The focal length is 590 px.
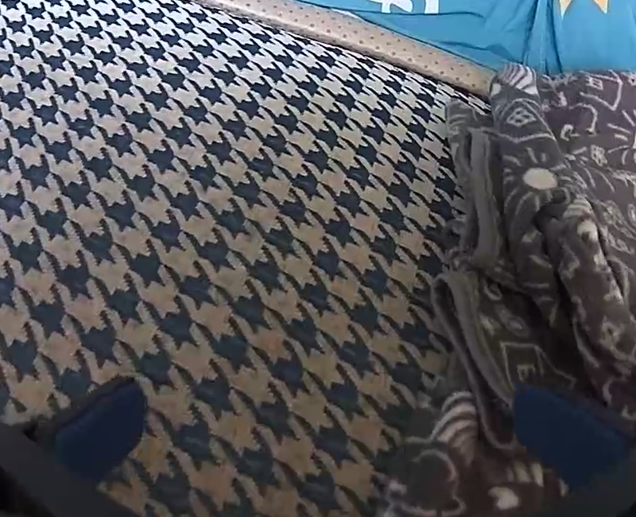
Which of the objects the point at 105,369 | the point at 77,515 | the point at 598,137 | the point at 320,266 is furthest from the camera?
the point at 598,137

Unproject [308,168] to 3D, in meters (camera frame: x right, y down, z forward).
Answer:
(-0.005, -0.050, 0.324)

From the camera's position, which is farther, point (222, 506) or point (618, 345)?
point (618, 345)

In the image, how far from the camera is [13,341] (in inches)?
8.19

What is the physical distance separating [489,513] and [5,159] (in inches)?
10.75

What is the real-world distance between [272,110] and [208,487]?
0.227 m

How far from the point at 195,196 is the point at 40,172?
80 millimetres

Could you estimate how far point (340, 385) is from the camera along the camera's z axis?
24.2 cm

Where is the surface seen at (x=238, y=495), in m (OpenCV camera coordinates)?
(-0.029, 0.084, 0.197)

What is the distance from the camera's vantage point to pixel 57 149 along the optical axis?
0.282m

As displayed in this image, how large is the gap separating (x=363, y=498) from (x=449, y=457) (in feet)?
0.116

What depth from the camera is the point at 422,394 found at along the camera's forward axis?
0.249 m

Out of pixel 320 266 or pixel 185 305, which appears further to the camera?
pixel 320 266

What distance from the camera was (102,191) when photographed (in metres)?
0.274

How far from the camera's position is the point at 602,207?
0.946ft

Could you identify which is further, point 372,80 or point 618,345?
point 372,80

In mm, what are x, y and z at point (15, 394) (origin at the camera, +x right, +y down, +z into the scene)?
(-112, 51, 195)

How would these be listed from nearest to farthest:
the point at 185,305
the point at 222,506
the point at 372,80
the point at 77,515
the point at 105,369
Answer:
the point at 77,515, the point at 222,506, the point at 105,369, the point at 185,305, the point at 372,80

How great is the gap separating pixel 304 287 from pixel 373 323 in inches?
1.38

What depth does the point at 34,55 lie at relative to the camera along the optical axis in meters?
0.326

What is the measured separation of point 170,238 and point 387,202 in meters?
0.120

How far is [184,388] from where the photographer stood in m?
0.221

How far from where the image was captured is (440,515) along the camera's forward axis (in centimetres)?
19.3
